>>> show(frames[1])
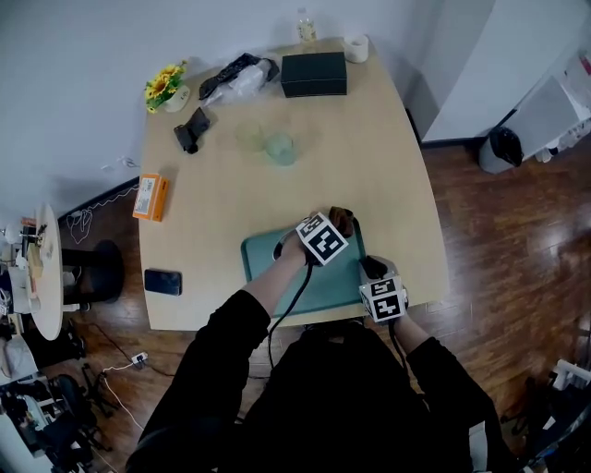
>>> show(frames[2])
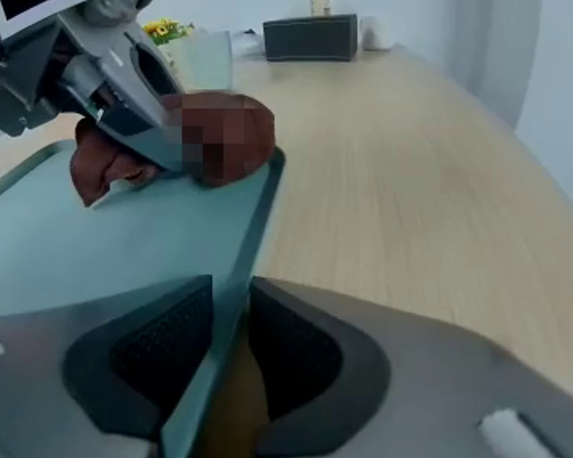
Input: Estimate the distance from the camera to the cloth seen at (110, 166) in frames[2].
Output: Roughly 13.4cm.
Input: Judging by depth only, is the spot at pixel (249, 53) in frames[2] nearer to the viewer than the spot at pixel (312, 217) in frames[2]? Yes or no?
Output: no
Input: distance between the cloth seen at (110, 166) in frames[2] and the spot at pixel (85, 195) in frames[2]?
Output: Approximately 3.3cm.
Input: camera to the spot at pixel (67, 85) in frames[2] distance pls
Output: Depth: 8.0cm.
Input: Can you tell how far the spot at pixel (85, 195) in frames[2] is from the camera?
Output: Roughly 13.8cm from the viewpoint.
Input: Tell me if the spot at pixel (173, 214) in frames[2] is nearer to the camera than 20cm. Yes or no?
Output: yes
